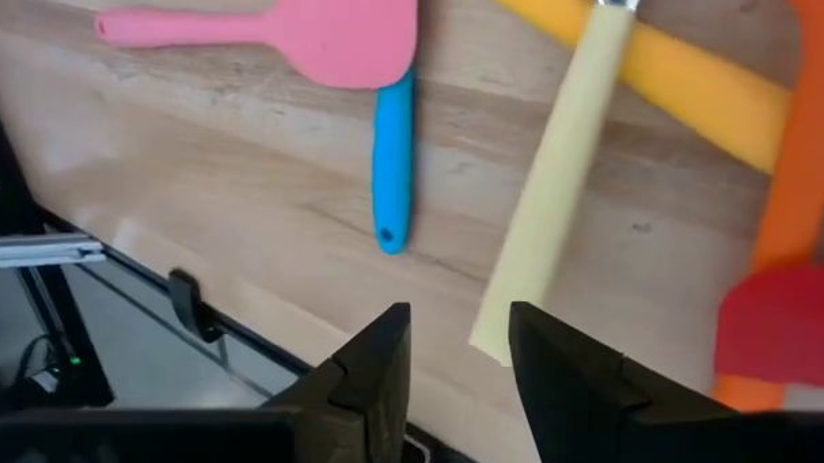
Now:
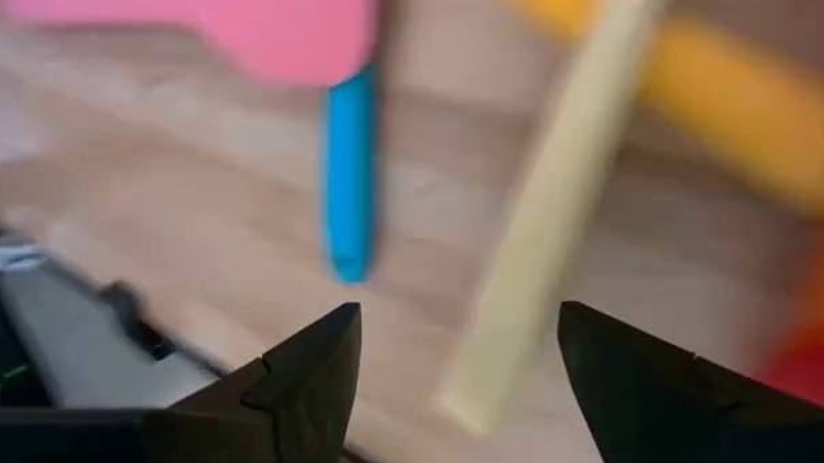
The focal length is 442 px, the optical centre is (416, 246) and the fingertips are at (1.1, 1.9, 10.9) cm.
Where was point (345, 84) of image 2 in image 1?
[390, 87]
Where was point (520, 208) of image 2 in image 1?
[527, 190]
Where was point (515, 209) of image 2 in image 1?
[523, 191]
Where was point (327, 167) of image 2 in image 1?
[375, 155]
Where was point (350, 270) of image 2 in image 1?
[392, 245]
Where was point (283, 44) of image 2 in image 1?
[340, 55]
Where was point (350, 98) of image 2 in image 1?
[395, 96]
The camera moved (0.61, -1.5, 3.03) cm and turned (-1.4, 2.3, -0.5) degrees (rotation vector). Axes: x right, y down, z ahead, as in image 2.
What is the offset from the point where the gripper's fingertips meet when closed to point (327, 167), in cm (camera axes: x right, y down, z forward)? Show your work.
In image 1: (375, 155)
Lens distortion: small
Without the rotation = (375, 155) rotated by (1.4, -2.3, 0.5) degrees = (358, 143)
Shift in x = 358 − 327 = 31 px
Pixels from centre = 358 − 416 = -58 px
Depth = (focal length × move right − pixels from centre × move ahead) / shift = (442 × 0.61 − (-58) × 3.03) / 31 = (269.62 − (-175.74)) / 31 = 445.36 / 31 = 14.4 cm
Right of the camera = (x − centre x) × depth / focal length = (327 − 416) × 14.4 / 442 = -2.9 cm
Down from the camera = (y − centre y) × depth / focal length = (167 − 246) × 14.4 / 442 = -2.6 cm
Offset = (right, down, depth) − fingertips = (-2.9, -2.6, 14.4) − (1.1, 1.9, 10.9) = (-4.0, -4.5, 3.5) cm
Between the fingers? no
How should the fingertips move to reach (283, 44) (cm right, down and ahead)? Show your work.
In image 1: (340, 55)
Lens distortion: small
Without the rotation = (340, 55) rotated by (1.4, -2.3, 0.5) degrees = (322, 40)
Shift in x = 322 − 283 = 39 px
Pixels from centre = 322 − 416 = -94 px
Depth = (focal length × move right − pixels from centre × move ahead) / shift = (442 × 0.61 − (-94) × 3.03) / 39 = (269.62 − (-284.82)) / 39 = 554.44 / 39 = 14.2 cm
Right of the camera = (x − centre x) × depth / focal length = (283 − 416) × 14.2 / 442 = -4.3 cm
Down from the camera = (y − centre y) × depth / focal length = (44 − 246) × 14.2 / 442 = -6.5 cm
Offset = (right, down, depth) − fingertips = (-4.3, -6.5, 14.2) − (1.1, 1.9, 10.9) = (-5.4, -8.4, 3.3) cm
Between the fingers? no
